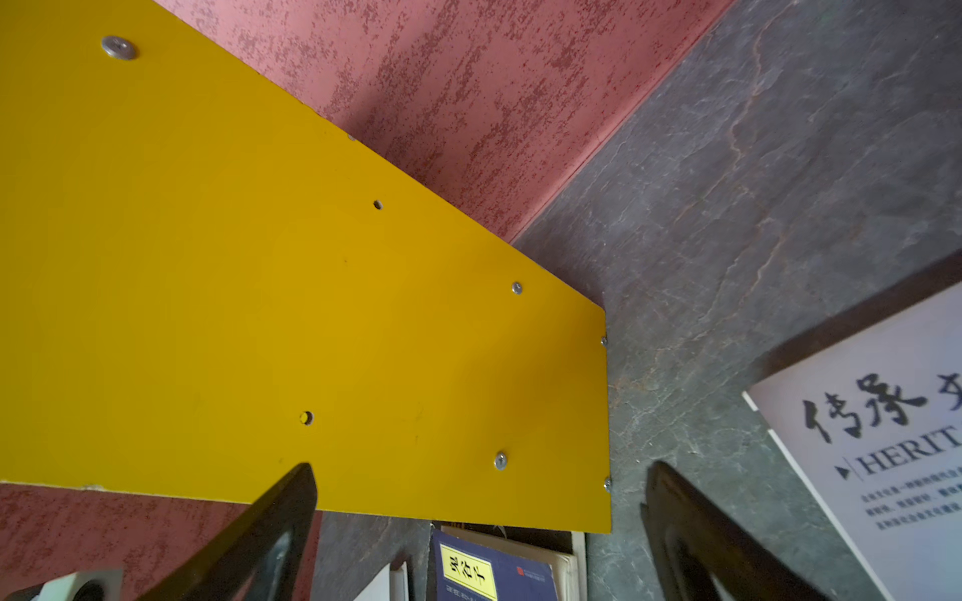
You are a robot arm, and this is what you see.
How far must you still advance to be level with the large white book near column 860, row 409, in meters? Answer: Around 0.074 m forward.
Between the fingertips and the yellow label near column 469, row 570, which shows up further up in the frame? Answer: The fingertips are further up in the frame.
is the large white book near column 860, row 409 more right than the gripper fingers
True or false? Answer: true
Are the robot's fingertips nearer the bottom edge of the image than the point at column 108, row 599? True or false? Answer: False.
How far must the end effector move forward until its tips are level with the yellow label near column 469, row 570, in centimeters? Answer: Still 12.4 cm.
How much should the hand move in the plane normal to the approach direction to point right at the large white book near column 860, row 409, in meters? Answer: Go 0.212 m right and 0.049 m down.
